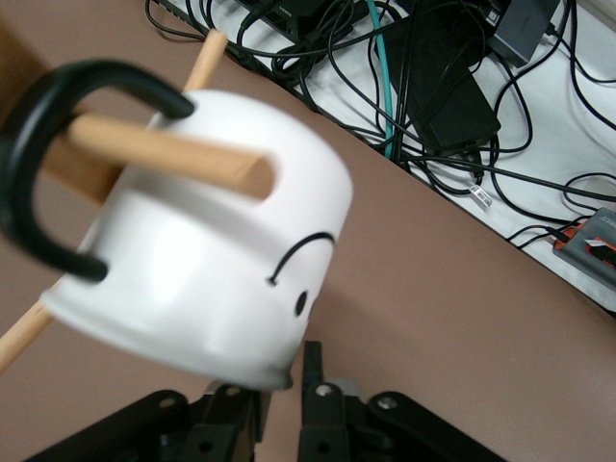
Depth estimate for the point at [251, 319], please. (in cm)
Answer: It's roughly 10.5 cm from the lens.
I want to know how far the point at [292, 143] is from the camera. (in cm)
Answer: Approximately 12.1 cm.
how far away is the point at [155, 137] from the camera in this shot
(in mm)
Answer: Estimated at 73 mm.
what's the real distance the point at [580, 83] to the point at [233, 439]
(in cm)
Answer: roughly 61.6 cm
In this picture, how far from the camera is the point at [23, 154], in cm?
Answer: Close to 7.5 cm.
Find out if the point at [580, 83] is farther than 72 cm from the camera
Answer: no
